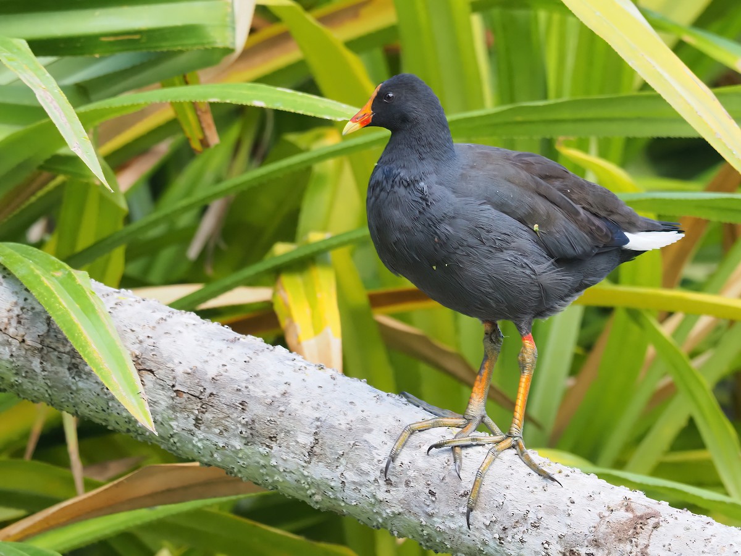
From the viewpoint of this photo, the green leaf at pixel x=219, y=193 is 92 centimetres away.
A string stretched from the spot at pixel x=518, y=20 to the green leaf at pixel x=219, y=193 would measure 38 centimetres.
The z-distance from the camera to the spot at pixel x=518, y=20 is 112 centimetres.
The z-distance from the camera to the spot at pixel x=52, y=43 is 93 centimetres.
